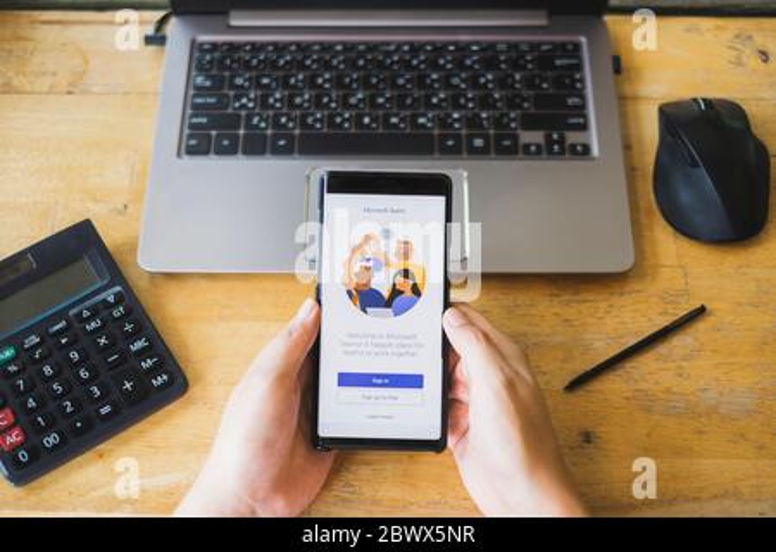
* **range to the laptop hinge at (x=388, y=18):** 0.830 metres
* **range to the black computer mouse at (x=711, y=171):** 0.761 metres
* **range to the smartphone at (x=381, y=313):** 0.732 metres
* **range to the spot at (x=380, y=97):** 0.806 metres
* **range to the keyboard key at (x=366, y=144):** 0.795 metres
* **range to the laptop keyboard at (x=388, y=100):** 0.805 metres
